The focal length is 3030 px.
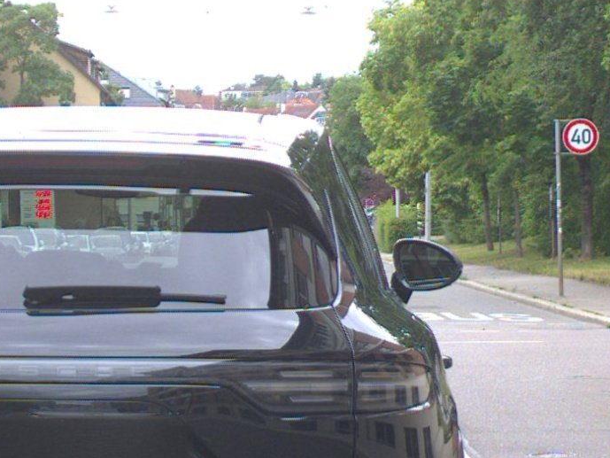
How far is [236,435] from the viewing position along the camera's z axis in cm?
655

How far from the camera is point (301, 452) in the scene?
6.48 metres

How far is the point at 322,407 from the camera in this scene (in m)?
6.58

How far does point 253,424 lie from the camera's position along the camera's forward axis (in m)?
6.46

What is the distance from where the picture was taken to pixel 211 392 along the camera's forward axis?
6.46 m

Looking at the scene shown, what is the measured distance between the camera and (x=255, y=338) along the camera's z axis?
256 inches
